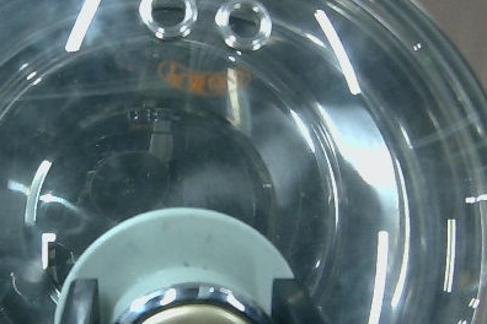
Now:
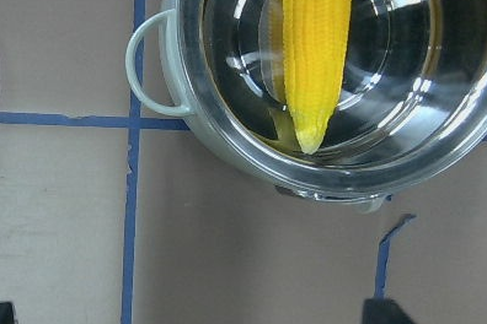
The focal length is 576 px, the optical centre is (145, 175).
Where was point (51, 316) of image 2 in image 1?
out of view
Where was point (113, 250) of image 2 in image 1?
out of view
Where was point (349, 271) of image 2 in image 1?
out of view
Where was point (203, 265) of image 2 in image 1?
out of view
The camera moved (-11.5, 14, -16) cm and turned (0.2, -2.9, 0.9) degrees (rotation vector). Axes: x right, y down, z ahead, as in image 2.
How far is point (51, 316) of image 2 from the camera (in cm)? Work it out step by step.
Match in image 1: out of view, so can't triangulate
Depth ≈ 53.6 cm
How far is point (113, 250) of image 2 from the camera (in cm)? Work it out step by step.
Match in image 1: out of view, so can't triangulate
Depth ≈ 52.9 cm
